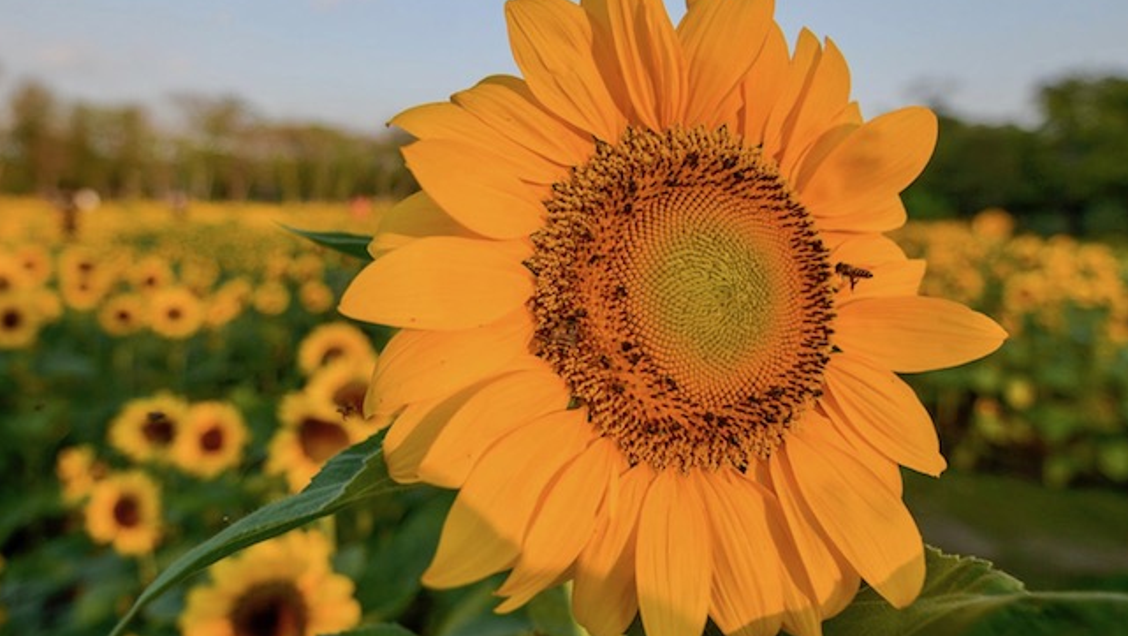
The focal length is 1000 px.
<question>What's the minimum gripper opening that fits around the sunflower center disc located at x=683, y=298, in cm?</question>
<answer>8.9 centimeters</answer>
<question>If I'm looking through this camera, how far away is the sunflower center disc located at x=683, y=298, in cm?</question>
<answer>29.4 centimeters</answer>
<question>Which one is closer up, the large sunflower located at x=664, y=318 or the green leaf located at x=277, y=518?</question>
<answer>The green leaf</answer>
